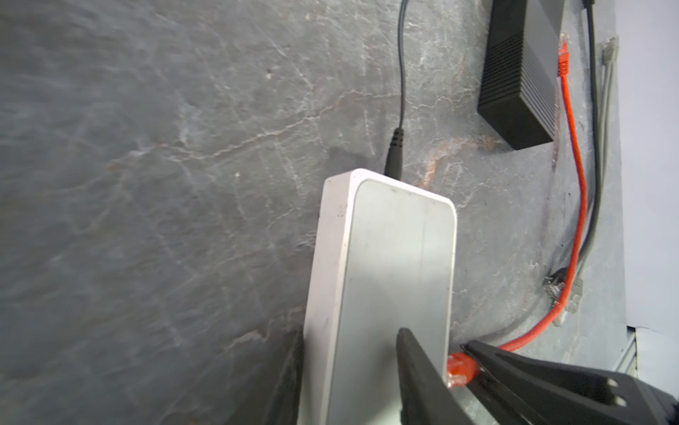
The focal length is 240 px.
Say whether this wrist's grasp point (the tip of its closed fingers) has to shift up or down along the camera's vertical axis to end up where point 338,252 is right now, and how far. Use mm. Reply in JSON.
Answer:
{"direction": "up", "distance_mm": 36}

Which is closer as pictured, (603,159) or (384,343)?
(384,343)

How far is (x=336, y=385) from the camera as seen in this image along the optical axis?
0.272ft

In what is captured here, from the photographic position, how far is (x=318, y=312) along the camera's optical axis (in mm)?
93

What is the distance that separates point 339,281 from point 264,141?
0.058 metres

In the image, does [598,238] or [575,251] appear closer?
[575,251]

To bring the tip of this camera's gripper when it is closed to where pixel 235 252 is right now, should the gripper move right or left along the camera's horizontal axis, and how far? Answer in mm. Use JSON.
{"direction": "left", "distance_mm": 39}

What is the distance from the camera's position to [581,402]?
0.101 m

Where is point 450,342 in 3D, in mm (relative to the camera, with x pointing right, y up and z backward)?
(69, -81, -156)

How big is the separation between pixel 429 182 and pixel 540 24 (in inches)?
6.20

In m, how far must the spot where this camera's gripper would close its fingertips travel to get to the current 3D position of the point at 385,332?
0.018

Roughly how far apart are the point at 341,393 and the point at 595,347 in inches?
18.16

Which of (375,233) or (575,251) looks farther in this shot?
(575,251)

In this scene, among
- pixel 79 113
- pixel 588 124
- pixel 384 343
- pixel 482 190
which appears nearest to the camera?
pixel 79 113

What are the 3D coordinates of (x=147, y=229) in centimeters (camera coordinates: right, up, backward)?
(-6.1, -0.6, -7.4)

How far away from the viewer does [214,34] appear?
0.086m

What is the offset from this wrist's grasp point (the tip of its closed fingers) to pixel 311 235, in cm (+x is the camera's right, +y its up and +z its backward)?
(-1.3, 4.0, -1.0)

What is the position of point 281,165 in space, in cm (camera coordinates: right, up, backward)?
(-2.5, 1.7, -9.8)

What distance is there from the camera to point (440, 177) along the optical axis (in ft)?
0.508

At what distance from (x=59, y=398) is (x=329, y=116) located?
121 mm

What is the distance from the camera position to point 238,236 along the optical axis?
0.089 metres

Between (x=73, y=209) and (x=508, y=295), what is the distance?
26.0 cm

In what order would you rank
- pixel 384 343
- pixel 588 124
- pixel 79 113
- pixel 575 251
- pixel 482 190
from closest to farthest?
1. pixel 79 113
2. pixel 384 343
3. pixel 482 190
4. pixel 575 251
5. pixel 588 124

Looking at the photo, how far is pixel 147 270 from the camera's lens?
74mm

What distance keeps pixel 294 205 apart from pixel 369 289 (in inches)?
1.72

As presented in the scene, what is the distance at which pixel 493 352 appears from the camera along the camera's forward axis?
5.52 inches

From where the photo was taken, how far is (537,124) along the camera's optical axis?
0.584ft
